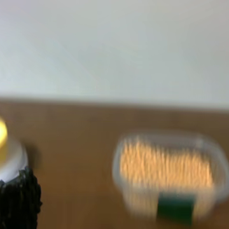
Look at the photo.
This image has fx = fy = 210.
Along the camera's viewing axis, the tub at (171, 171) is 0.300 m out.
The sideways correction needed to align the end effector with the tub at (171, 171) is 0.050 m right.
